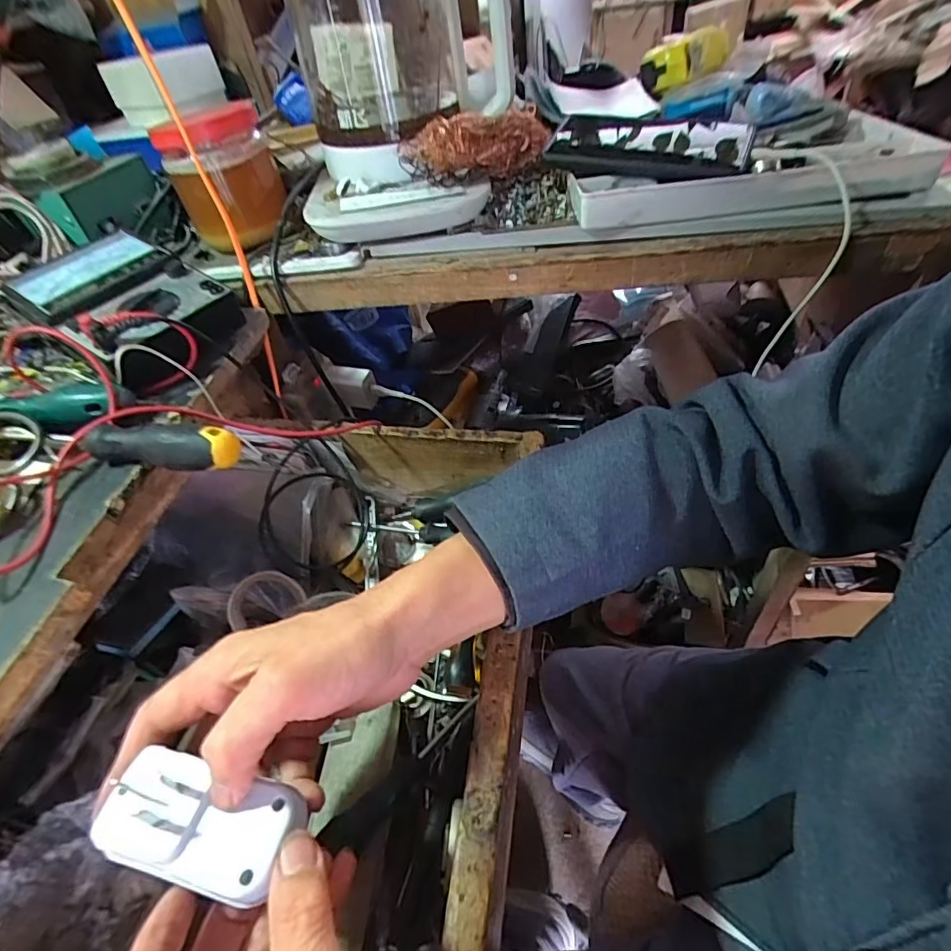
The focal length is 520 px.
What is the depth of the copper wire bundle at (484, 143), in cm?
46.0
